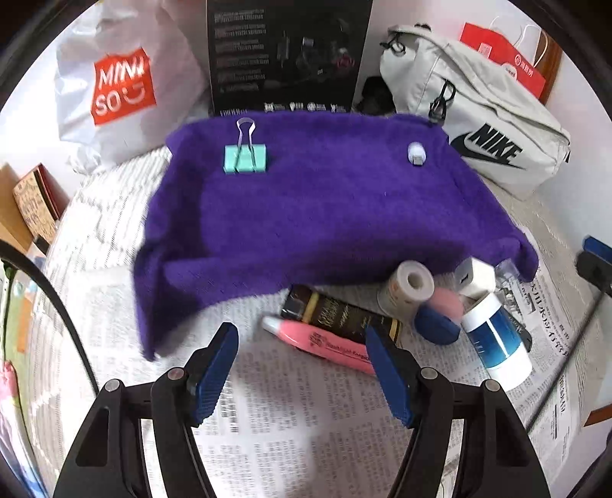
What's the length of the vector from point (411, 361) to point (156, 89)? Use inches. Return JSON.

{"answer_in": 12.5}

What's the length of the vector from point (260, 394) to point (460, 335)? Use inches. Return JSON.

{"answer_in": 6.0}

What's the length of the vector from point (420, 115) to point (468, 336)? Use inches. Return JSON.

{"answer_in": 11.6}

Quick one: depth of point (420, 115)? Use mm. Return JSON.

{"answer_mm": 254}

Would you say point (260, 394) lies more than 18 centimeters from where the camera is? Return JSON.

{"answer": false}

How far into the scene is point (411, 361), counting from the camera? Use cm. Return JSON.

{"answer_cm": 7.9}

